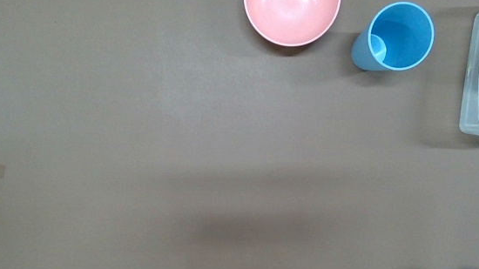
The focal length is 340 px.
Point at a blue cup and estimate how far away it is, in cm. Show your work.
Pixel: (397, 39)
Opposite edges: (393, 3), (393, 70)
Size in the image = 70 - 3 = 67 px
Real size ≈ 9.4 cm
Distance = focal length * real size / size in the image = 340 * 9.4 / 67 = 47.7 cm
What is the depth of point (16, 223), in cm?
56.4
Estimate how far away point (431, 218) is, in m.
0.558
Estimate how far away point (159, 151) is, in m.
0.545
